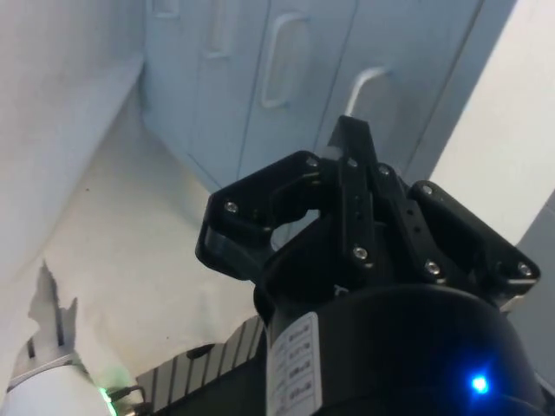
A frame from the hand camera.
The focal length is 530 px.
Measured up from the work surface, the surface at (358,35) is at 264 millimeters.
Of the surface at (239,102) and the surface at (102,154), the surface at (102,154) is lower.
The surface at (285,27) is 212 millimeters above the work surface.
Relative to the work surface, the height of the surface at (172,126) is 60 millimeters.
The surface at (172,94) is 57 millimeters above the work surface.
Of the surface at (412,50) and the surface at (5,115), the surface at (5,115) is lower.
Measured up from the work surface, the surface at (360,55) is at 270 millimeters.
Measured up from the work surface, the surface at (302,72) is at 225 millimeters.
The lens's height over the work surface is 460 millimeters.
